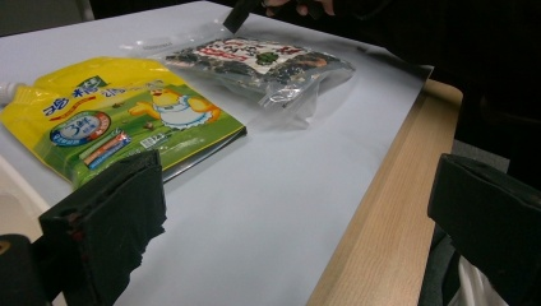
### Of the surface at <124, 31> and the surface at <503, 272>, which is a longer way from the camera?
the surface at <124, 31>

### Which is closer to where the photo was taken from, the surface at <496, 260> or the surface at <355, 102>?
the surface at <496, 260>

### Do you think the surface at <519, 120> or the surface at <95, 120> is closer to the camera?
the surface at <95, 120>

